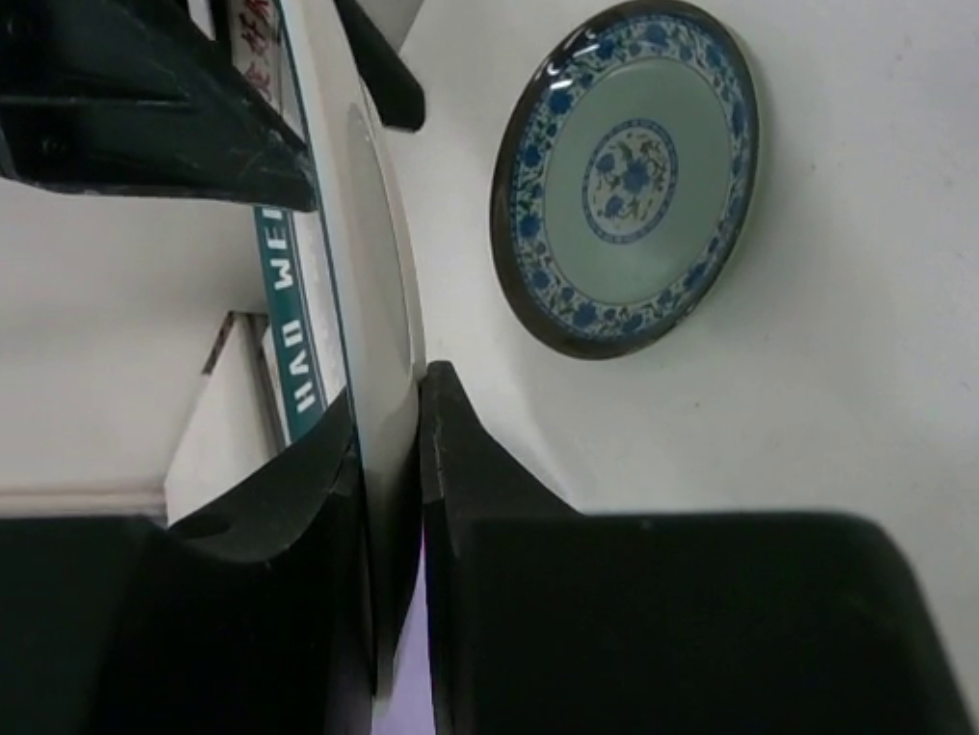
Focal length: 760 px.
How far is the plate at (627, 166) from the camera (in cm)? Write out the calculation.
Physical span: about 14.8 cm
Edges: (566, 354), (683, 2)
Apparent span = sqrt((683 - 566)^2 + (354 - 2)^2) = 371 px
Depth = focal length * physical span / apparent span = 760 * 14.8 / 371 = 30.3 cm
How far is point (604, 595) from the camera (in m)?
0.031
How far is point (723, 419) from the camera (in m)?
0.271
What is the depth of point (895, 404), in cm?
22.3
